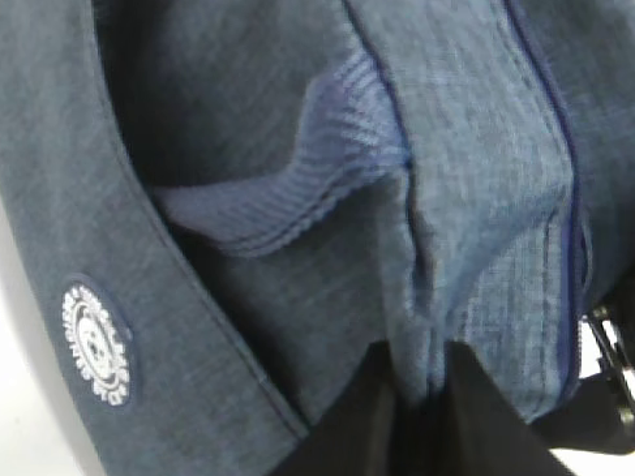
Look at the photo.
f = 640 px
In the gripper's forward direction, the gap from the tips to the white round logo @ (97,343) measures 4.5 centimetres.
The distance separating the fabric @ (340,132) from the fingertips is 5.4 centimetres.
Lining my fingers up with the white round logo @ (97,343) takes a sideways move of 8.3 centimetres to the left.
